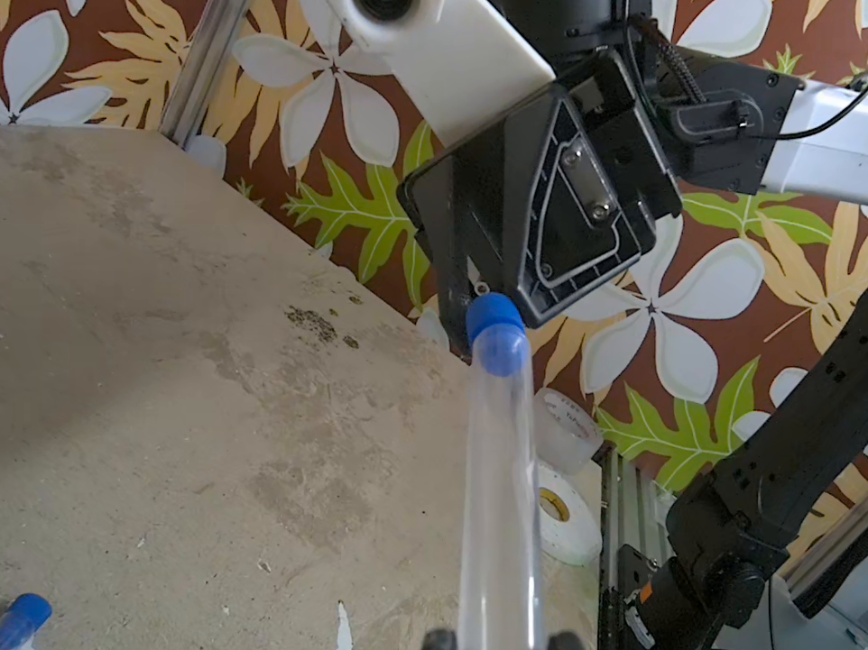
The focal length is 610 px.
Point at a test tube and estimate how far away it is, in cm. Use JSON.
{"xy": [500, 638], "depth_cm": 7.9}
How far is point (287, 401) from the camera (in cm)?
51.2
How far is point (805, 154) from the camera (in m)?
0.32
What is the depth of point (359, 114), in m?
0.80
